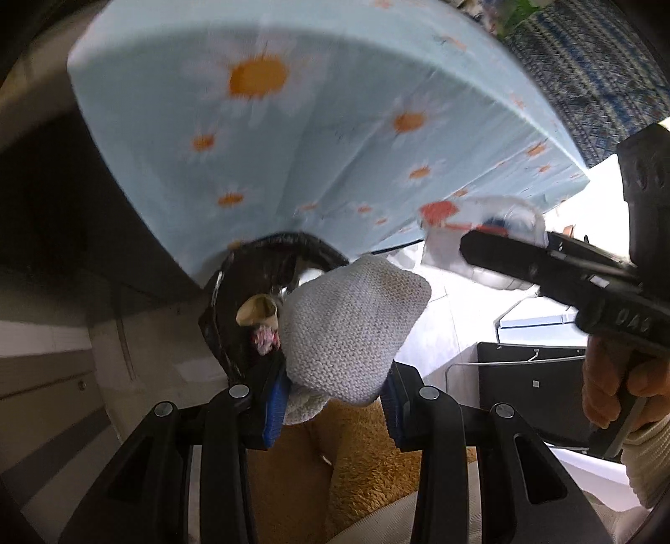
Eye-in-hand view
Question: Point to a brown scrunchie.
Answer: Brown scrunchie not visible

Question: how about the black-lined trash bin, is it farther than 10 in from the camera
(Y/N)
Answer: Y

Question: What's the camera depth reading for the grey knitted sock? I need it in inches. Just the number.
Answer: 3.5

